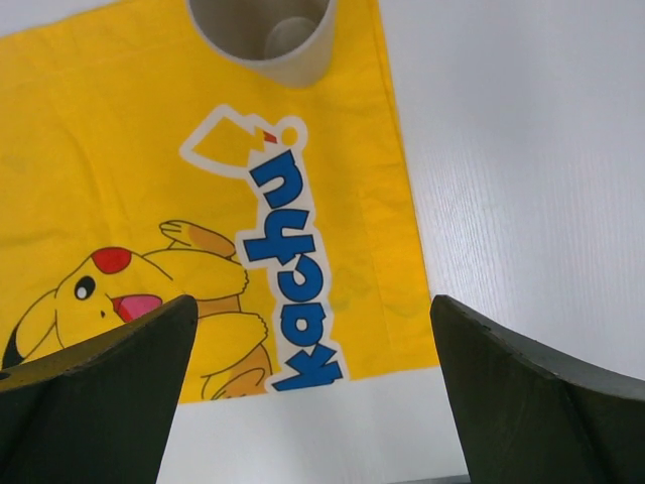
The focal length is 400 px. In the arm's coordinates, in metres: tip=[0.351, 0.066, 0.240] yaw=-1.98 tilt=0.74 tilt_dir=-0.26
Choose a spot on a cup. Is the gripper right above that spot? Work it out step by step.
Cup: pixel (267, 41)
Where the gripper would land: (346, 233)
Error right in the picture ≈ -0.071 m
Error up in the picture ≈ 0.166 m
Picture right, in the arm's axes = (cos(yaw), sin(yaw)) = (cos(-1.98), sin(-1.98)) = (-0.398, -0.917)
Picture up, in the arm's axes = (-sin(yaw), cos(yaw)) = (0.917, -0.398)
Move = error right * picture right + error up * picture up = -0.071 * (-0.398, -0.917) + 0.166 * (0.917, -0.398) = (0.180, -0.001) m
Target = tip + move = (0.351, 0.066) + (0.180, -0.001) = (0.531, 0.065) m
Distance to move = sqrt(0.180^2 + (-0.001)^2) = 0.180 m
Lined up (within 0.02 m)? 0.180 >= 0.02, so no
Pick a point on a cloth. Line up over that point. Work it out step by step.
Cloth: pixel (152, 182)
Where the gripper would land: (346, 233)
Error right in the picture ≈ -0.185 m
Error up in the picture ≈ 0.045 m
Picture right, in the arm's axes = (cos(yaw), sin(yaw)) = (cos(-1.98), sin(-1.98)) = (-0.398, -0.917)
Picture up, in the arm's axes = (-sin(yaw), cos(yaw)) = (0.917, -0.398)
Move = error right * picture right + error up * picture up = -0.185 * (-0.398, -0.917) + 0.045 * (0.917, -0.398) = (0.115, 0.152) m
Target = tip + move = (0.351, 0.066) + (0.115, 0.152) = (0.466, 0.218) m
Distance to move = sqrt(0.115^2 + 0.152^2) = 0.191 m
Lined up to begin with (within 0.02 m)? 0.191 >= 0.02, so no
